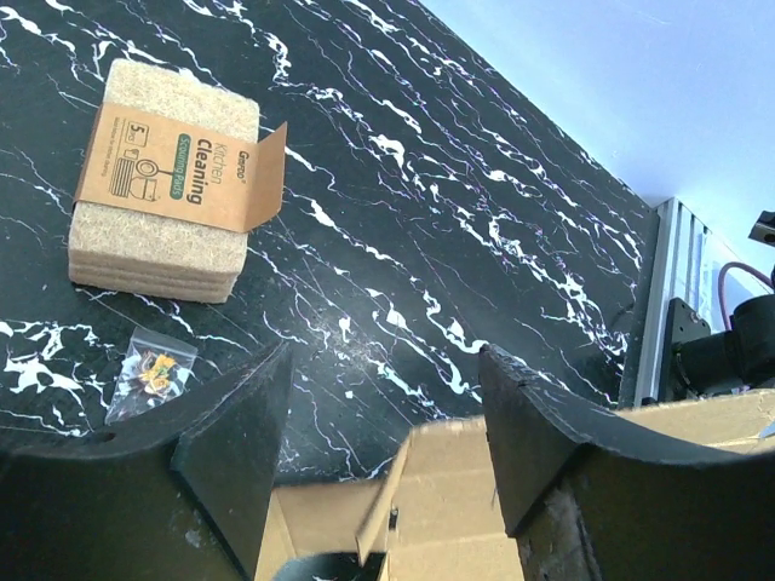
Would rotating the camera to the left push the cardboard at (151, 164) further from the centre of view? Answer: No.
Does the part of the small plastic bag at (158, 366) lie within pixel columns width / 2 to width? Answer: No.
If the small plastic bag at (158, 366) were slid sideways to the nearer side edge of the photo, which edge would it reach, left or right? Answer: Left.
